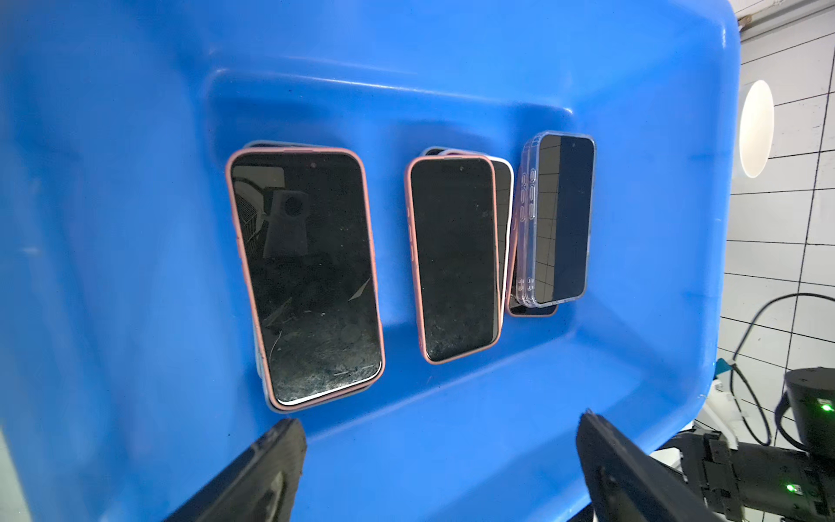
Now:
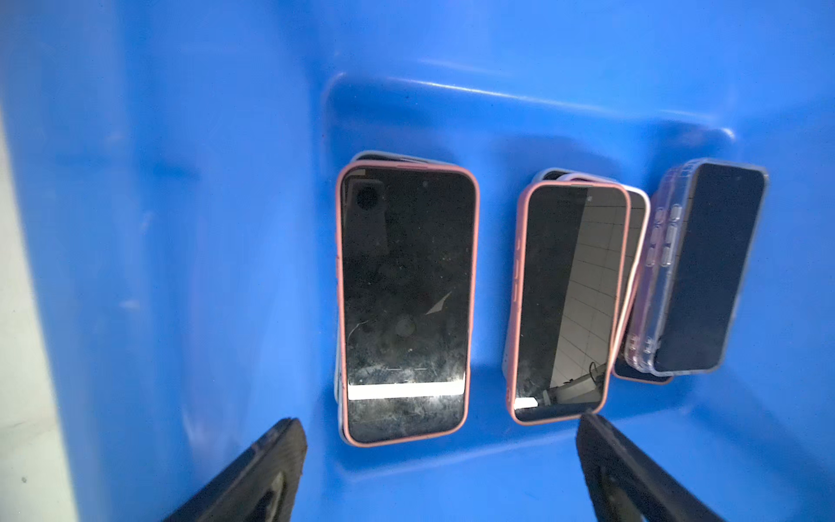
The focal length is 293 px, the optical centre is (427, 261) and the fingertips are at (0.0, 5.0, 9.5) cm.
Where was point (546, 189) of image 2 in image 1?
[424, 163]
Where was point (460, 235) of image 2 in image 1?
[353, 208]
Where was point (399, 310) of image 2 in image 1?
[306, 280]
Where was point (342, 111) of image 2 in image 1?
[227, 106]
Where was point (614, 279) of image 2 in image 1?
[491, 234]
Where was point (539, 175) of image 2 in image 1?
[423, 153]
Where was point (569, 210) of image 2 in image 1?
[446, 180]
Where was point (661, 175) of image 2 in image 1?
[521, 147]
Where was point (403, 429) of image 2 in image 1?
[327, 386]
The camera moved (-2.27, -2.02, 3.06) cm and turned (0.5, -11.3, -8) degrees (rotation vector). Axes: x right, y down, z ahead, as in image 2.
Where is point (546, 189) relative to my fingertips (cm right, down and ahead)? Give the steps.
In image 1: (424, 163)
Lens distortion: small
With the camera's turn undone = (424, 163) rotated by (-0.5, 11.3, 8) degrees = (496, 168)
Parallax in x = 496 − 546 = -50 px
Pixels from centre = 496 − 427 = 69 px
Depth = (focal length × move right − pixels from centre × move ahead) ÷ parallax = (293 × (-2.27) − 69 × 3.06) ÷ (-50) = (-665.11 − 211.14) ÷ (-50) = -876.25 ÷ (-50) = 17.5 cm
Right of the camera ≈ 7.1 cm
Down from the camera ≈ -4.0 cm
Offset = (right, down, depth) − fingertips = (7.1, -4.0, 17.5) − (0.0, 5.0, 9.5) = (7.1, -9.0, 8.0) cm
Between the fingers? no
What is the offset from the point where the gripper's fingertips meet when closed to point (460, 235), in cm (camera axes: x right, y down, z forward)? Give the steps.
In image 1: (353, 208)
Lens distortion: small
With the camera's turn undone = (353, 208) rotated by (-0.5, 11.3, 8) degrees = (420, 206)
Parallax in x = 420 − 460 = -40 px
Pixels from centre = 420 − 427 = -7 px
Depth = (focal length × move right − pixels from centre × move ahead) ÷ parallax = (293 × (-2.27) − (-7) × 3.06) ÷ (-40) = (-665.11 − (-21.42)) ÷ (-40) = -643.69 ÷ (-40) = 16.1 cm
Right of the camera = (x − centre x) × depth ÷ focal length = (460 − 427) × 16.1 ÷ 293 = 1.8 cm
Down from the camera = (y − centre y) × depth ÷ focal length = (235 − 261) × 16.1 ÷ 293 = -1.4 cm
Offset = (right, down, depth) − fingertips = (1.8, -1.4, 16.1) − (0.0, 5.0, 9.5) = (1.8, -6.4, 6.6) cm
Between the fingers? no
